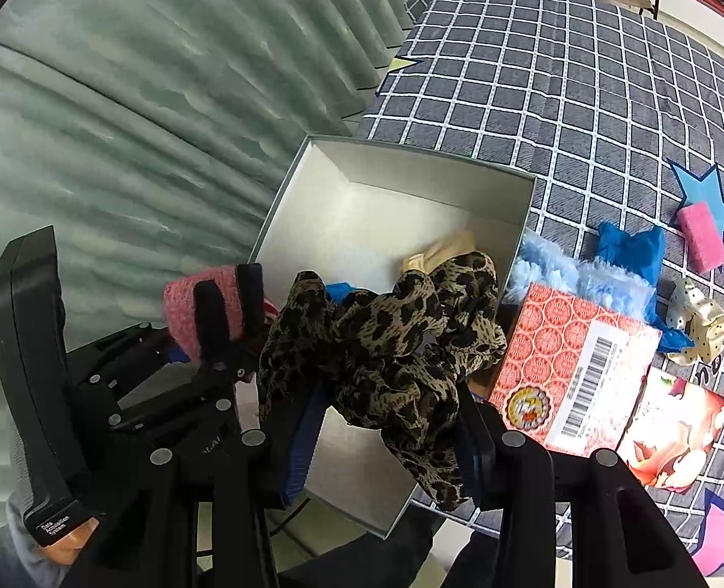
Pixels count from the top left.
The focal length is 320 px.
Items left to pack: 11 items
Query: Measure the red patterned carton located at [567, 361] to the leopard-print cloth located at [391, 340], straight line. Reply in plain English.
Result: Straight-line distance, the red patterned carton located at [567, 361] to the leopard-print cloth located at [391, 340]: 9.2 centimetres.
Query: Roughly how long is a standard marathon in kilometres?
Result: About 42 kilometres
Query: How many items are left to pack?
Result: There are 11 items left to pack.
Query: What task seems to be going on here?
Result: Moving fabric into or out of a box
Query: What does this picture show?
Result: Black gripper jaws hold a bunched leopard-print cloth over an open pale box, beside a checked surface with a red patterned carton and other colourful items.
